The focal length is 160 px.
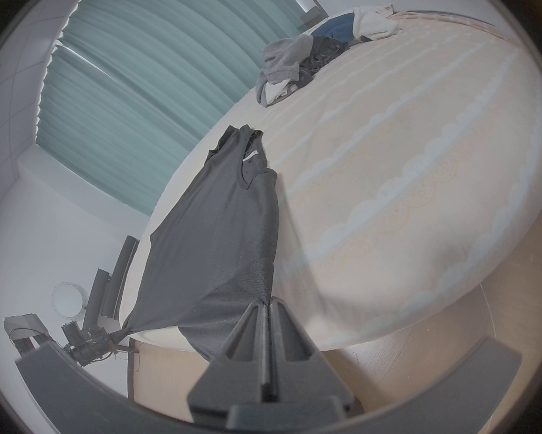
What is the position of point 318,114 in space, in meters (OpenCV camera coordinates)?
(0.077, -0.163, 0.220)

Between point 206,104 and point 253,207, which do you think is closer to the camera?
point 253,207

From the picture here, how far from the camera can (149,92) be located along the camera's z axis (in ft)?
3.363

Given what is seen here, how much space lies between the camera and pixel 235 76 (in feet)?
3.724

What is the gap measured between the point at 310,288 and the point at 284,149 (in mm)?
199

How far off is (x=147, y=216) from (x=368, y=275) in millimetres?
2967

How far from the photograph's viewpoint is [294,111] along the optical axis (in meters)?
0.282

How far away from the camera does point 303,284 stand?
0.118 m

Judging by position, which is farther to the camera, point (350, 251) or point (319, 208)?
point (319, 208)

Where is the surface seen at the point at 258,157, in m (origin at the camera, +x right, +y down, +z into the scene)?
(-0.021, -0.099, 0.251)

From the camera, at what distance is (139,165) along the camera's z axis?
62.11 inches

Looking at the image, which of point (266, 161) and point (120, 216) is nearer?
point (266, 161)

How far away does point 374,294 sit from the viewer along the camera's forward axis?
8.7cm

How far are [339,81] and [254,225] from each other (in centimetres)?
31.7

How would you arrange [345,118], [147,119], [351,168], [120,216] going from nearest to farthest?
[351,168] → [345,118] → [147,119] → [120,216]

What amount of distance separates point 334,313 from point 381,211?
0.267 ft

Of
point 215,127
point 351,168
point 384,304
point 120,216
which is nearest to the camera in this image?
point 384,304

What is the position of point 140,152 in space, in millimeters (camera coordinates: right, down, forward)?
(-1569, -788, 1462)

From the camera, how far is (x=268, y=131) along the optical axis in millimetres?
307

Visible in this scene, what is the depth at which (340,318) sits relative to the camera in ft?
0.311

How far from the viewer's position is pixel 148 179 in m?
1.756

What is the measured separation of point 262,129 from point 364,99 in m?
0.225

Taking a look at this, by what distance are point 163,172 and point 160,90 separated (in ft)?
3.308
